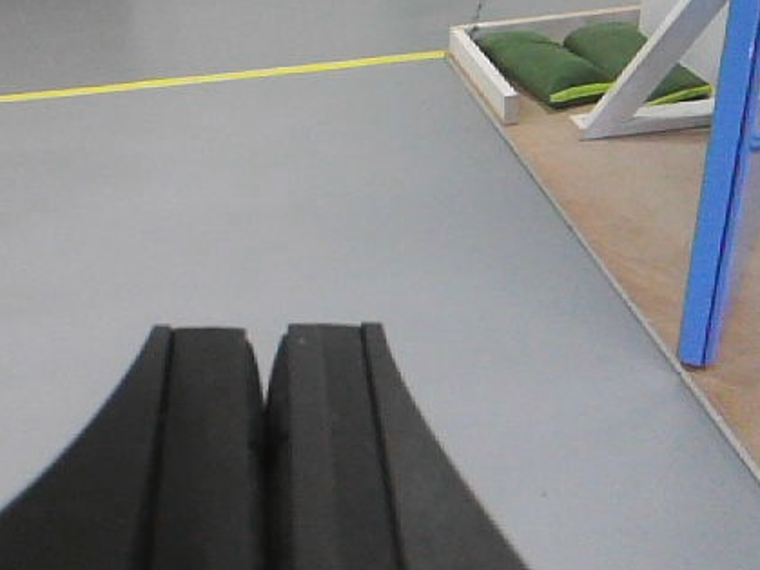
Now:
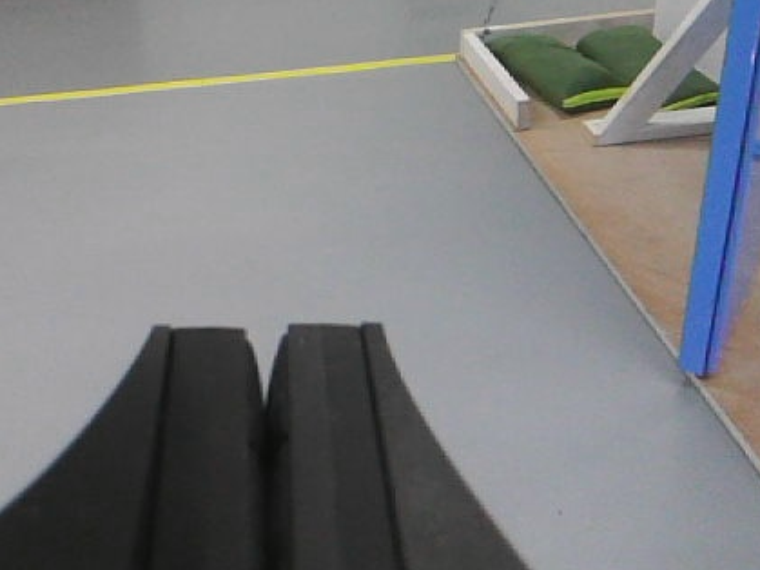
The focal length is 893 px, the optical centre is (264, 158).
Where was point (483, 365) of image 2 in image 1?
[471, 354]
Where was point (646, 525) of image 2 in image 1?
[630, 506]
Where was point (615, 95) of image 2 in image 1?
[601, 90]
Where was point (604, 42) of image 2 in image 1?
[591, 38]
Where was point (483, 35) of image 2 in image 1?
[472, 32]
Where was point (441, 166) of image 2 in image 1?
[431, 160]
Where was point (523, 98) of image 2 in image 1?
[510, 94]
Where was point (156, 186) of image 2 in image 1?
[150, 181]
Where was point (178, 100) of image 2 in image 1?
[171, 98]
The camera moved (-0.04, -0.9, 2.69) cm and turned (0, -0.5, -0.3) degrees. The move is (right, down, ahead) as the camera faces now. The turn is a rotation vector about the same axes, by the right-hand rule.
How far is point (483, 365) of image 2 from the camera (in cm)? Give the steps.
In image 1: (471, 354)
Lens distortion: small
With the camera's turn undone = (471, 354) rotated by (0, 0.5, 0.3) degrees = (478, 356)
Disparity in y = 356 − 365 = -9 px, too small to triangulate
Estimated depth ≈ 139.3 cm
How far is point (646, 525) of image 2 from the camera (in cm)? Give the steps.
In image 1: (630, 506)
Lens distortion: small
With the camera's turn undone = (630, 506) rotated by (0, 0.5, 0.3) degrees = (637, 509)
Disparity in y = 509 − 525 = -16 px
Pixels from centre = 509 − 158 = 351 px
Depth = (focal length × move down − pixels from centre × move ahead) ÷ disparity = (893 × (-0.9) − 351 × 2.69) ÷ (-16) = (-803.7 − 944.19) ÷ (-16) = -1747.89 ÷ (-16) = 109.2 cm
